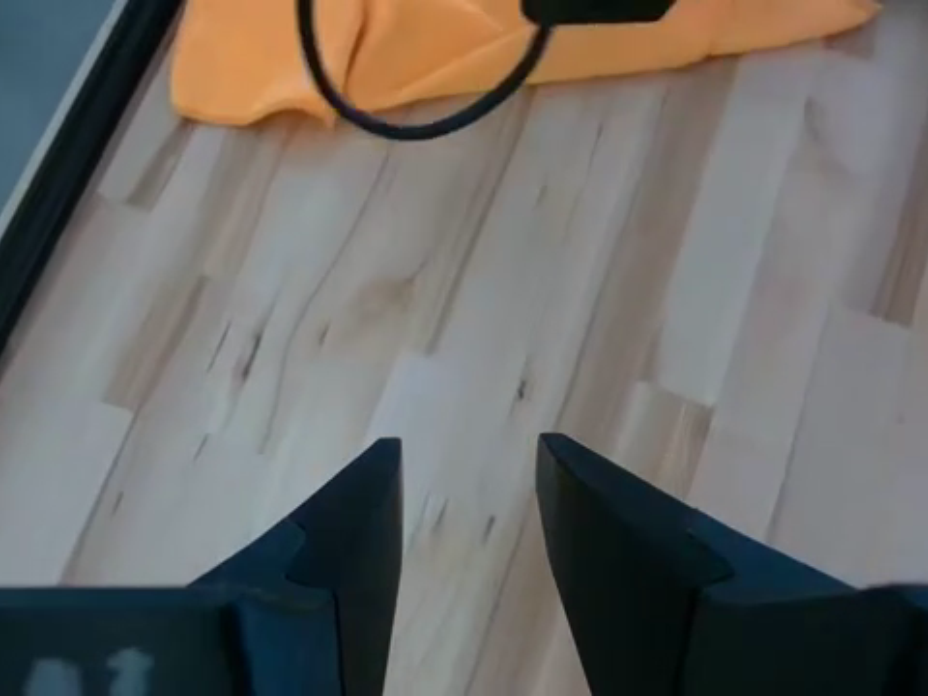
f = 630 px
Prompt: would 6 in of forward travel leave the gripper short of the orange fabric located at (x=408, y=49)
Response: yes

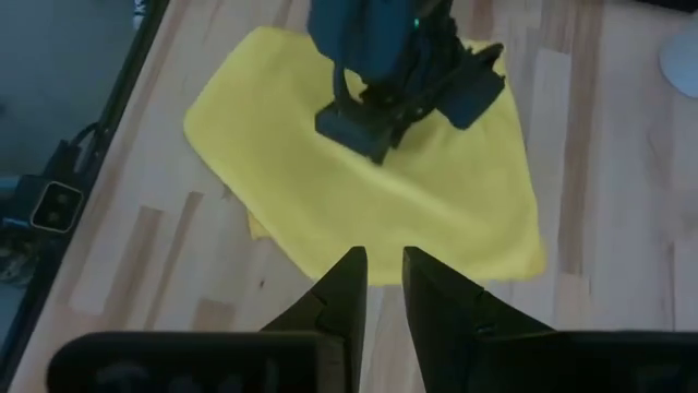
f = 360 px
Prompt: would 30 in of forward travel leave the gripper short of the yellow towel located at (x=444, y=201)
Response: no

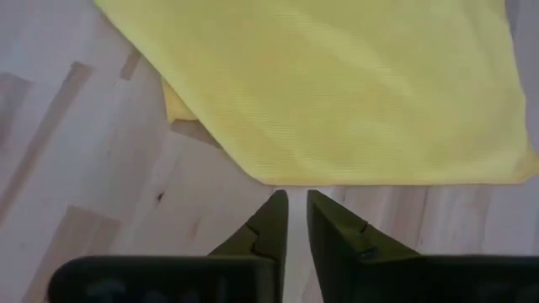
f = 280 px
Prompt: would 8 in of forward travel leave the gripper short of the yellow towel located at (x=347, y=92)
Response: no

